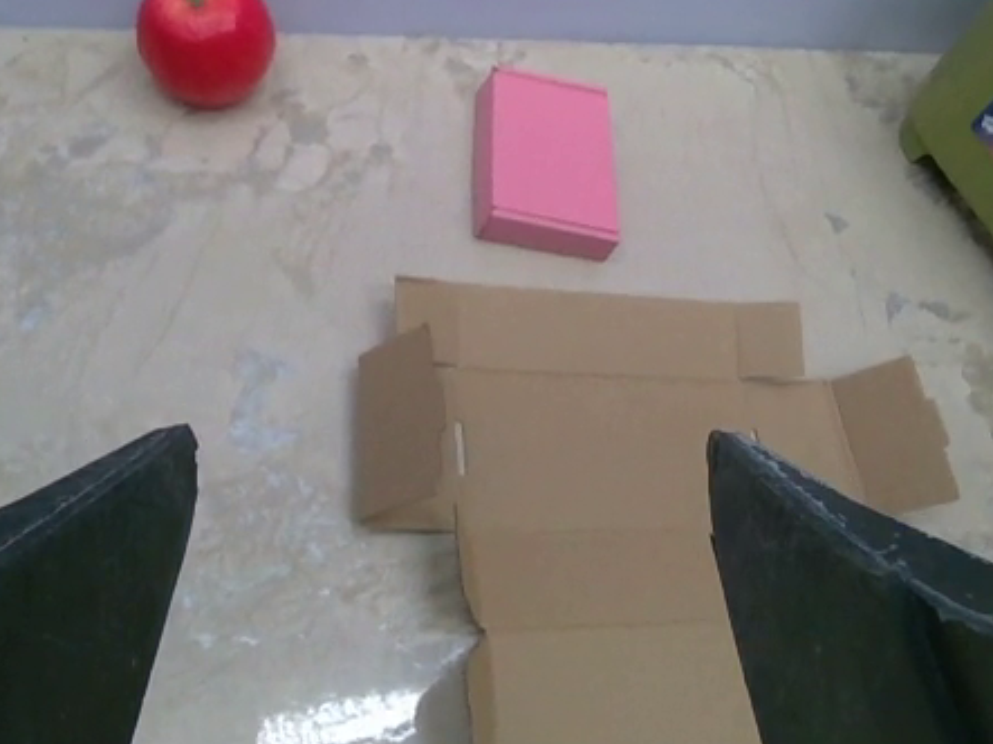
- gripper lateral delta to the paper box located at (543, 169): right: 3.9 cm
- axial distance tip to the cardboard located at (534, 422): 18.6 cm
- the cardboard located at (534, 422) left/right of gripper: right
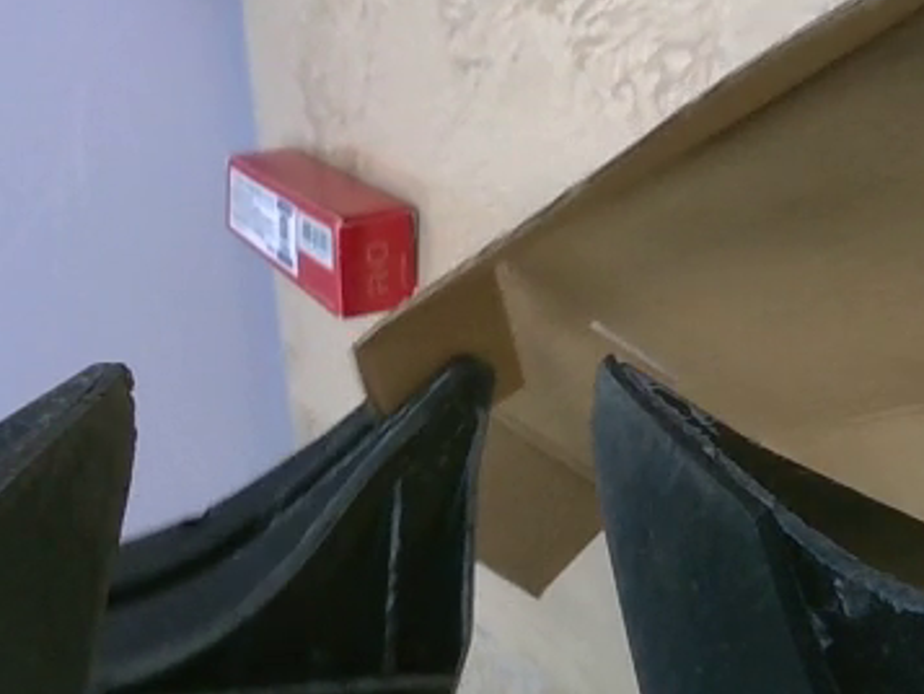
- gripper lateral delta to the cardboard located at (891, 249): right: 11.4 cm
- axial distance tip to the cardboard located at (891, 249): 6.0 cm
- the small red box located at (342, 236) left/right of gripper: left
